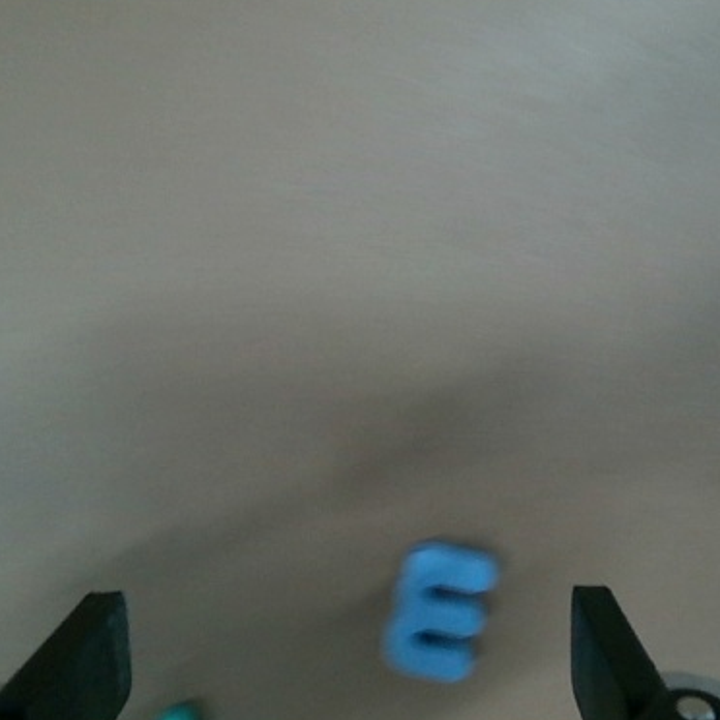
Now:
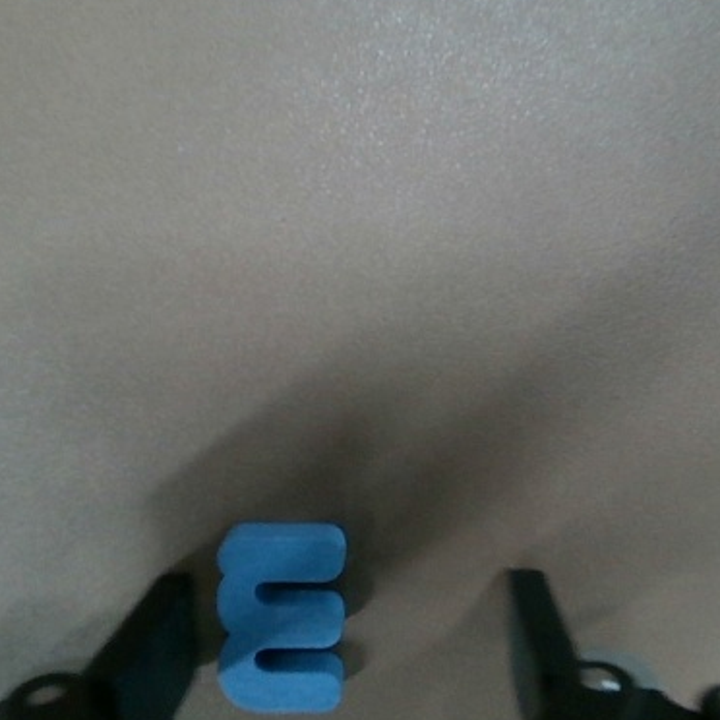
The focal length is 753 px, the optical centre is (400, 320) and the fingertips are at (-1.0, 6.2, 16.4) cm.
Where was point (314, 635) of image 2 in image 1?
[460, 627]
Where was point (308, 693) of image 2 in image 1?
[443, 667]
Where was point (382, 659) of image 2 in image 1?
[502, 649]
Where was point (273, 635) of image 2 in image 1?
[430, 623]
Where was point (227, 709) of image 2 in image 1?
[379, 668]
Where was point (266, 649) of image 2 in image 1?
[421, 631]
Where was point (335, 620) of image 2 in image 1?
[477, 619]
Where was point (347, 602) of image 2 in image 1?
[487, 608]
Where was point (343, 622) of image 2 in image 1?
[482, 621]
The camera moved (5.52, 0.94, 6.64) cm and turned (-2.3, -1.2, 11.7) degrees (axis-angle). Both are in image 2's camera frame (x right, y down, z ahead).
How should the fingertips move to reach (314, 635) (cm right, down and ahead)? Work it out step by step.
Same point in image 1: (460, 627)
Lens distortion: small
Without the rotation = (460, 627) rotated by (2.3, 1.2, -11.7) degrees = (532, 573)
Disparity in x = 532 - 314 = 218 px
Pixels from centre = 532 - 400 = 132 px
Depth = (focal length × move right - pixels from centre × move ahead) / disparity = (753 × 5.52 - 132 × 6.64) / 218 = (4156.56 - 876.48) / 218 = 3280.08 / 218 = 15.0 cm
Right of the camera = (x - centre x) × depth / focal length = (314 - 400) × 15.0 / 753 = -1.7 cm
Down from the camera = (y - centre y) × depth / focal length = (635 - 320) × 15.0 / 753 = 6.3 cm
Offset = (right, down, depth) - fingertips = (-1.7, 6.3, 15.0) - (-1.0, 6.2, 16.4) = (-0.7, 0.1, -1.4) cm
Between the fingers? yes
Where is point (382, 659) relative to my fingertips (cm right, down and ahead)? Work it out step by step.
Same point in image 1: (502, 649)
Lens distortion: small
Without the rotation = (502, 649) rotated by (2.3, 1.2, -11.7) degrees = (577, 586)
Disparity in x = 577 - 382 = 195 px
Pixels from centre = 577 - 400 = 177 px
Depth = (focal length × move right - pixels from centre × move ahead) / disparity = (753 × 5.52 - 177 × 6.64) / 195 = (4156.56 - 1175.28) / 195 = 2981.28 / 195 = 15.3 cm
Right of the camera = (x - centre x) × depth / focal length = (382 - 400) × 15.3 / 753 = -0.4 cm
Down from the camera = (y - centre y) × depth / focal length = (659 - 320) × 15.3 / 753 = 6.9 cm
Offset = (right, down, depth) - fingertips = (-0.4, 6.9, 15.3) - (-1.0, 6.2, 16.4) = (0.6, 0.7, -1.1) cm
Between the fingers? yes
